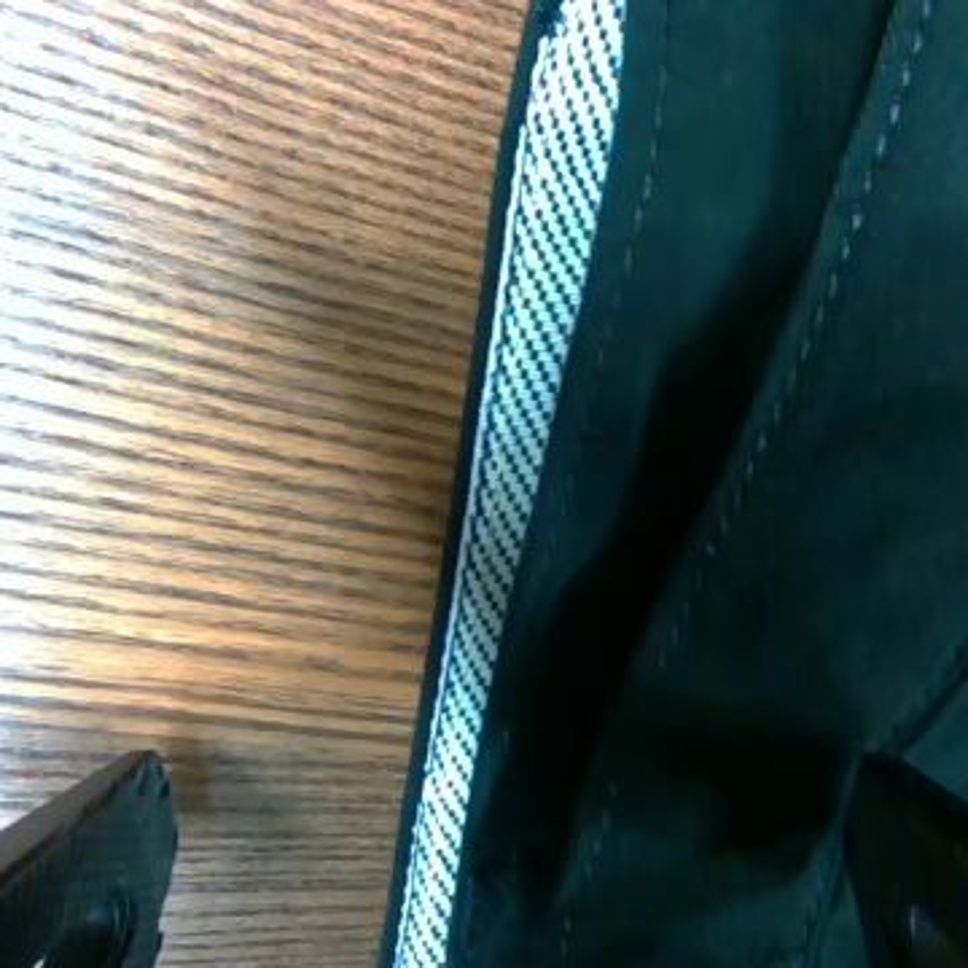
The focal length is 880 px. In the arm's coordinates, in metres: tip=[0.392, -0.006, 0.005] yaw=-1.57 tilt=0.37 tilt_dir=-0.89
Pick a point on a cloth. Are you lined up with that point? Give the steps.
Cloth: at (942, 522)
Where the gripper would land: (477, 730)
Gap right in the picture ≈ 0.065 m
Gap up in the picture ≈ 0.024 m
Picture right, in the arm's axes = (cos(yaw), sin(yaw)) = (cos(-1.57), sin(-1.57)) = (0.001, -1.000)
Picture up, in the arm's axes = (-sin(yaw), cos(yaw)) = (1.000, 0.001)
Move = gap right × picture right + gap up × picture up = 0.065 × (0.001, -1.000) + 0.024 × (1.000, 0.001) = (0.024, -0.065) m
New position = tip + move = (0.392, -0.006) + (0.024, -0.065) = (0.416, -0.071) m
Distance to move = √(0.024² + (-0.065)²) = 0.069 m
Lined up (within 0.02 m)? 0.069 ≥ 0.02, so no
